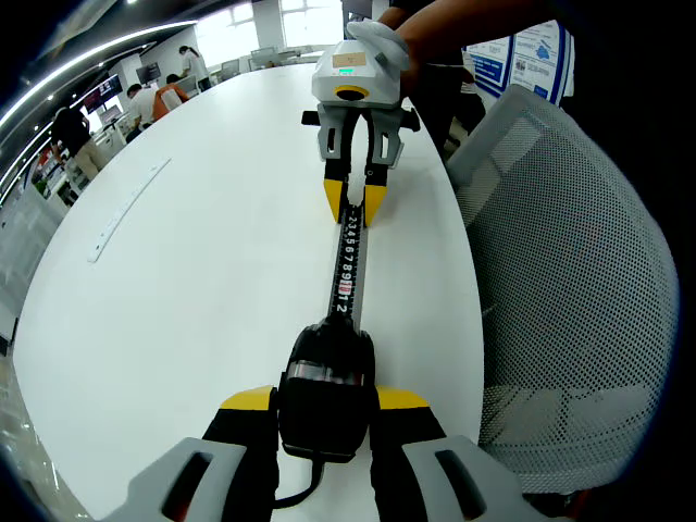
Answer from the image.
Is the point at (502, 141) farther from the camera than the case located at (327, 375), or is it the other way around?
The point at (502, 141).

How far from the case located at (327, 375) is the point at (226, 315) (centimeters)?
Roughly 15.4 cm.

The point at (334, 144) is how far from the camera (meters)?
Roughly 0.219 m.

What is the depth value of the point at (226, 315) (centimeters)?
Roughly 20.6 cm.

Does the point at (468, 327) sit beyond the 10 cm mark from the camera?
Yes.

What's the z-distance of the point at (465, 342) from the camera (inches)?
Roughly 7.0 in.

